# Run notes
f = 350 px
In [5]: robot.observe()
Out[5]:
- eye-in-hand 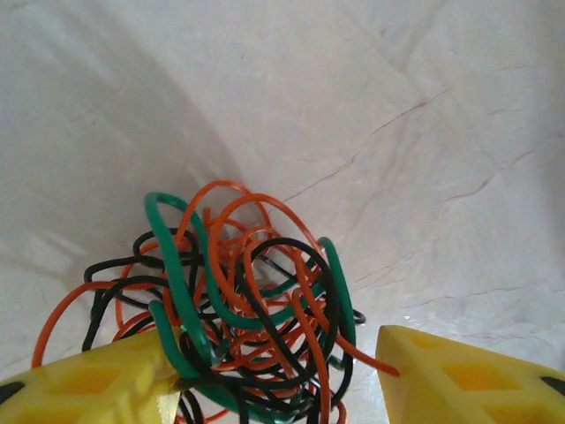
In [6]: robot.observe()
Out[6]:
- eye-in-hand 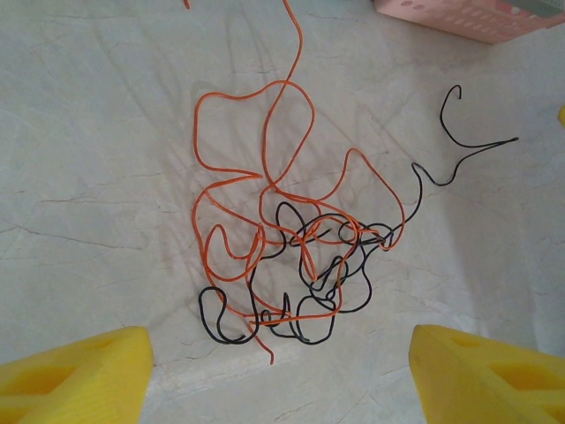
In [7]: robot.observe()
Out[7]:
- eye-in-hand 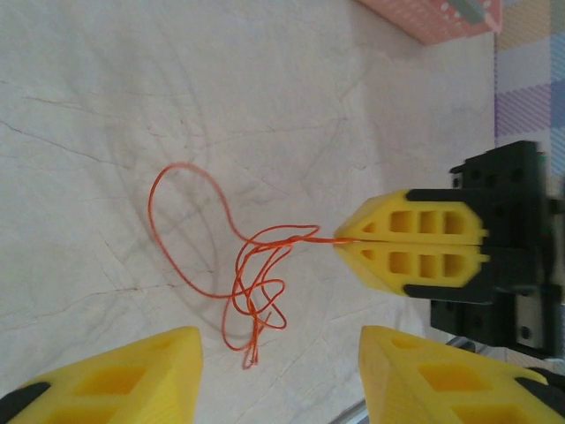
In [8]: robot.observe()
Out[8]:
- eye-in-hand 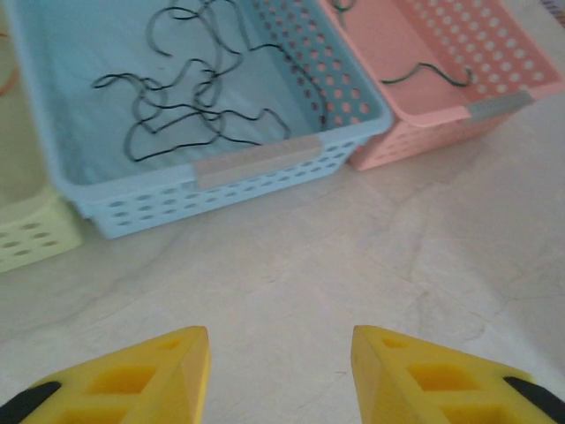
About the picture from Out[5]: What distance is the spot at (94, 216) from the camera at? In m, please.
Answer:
0.100 m
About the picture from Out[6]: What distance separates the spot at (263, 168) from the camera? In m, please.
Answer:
0.236 m
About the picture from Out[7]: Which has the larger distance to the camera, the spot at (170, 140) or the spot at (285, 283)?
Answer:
the spot at (285, 283)
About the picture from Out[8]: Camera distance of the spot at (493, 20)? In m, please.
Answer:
0.353 m
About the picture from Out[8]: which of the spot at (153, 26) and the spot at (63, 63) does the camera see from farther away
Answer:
the spot at (153, 26)
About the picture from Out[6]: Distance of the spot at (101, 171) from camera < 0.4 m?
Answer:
yes
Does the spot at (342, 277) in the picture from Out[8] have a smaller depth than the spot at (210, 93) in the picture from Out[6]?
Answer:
no
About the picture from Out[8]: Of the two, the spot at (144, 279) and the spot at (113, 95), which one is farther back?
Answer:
the spot at (113, 95)
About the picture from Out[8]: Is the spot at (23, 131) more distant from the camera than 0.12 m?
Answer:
yes
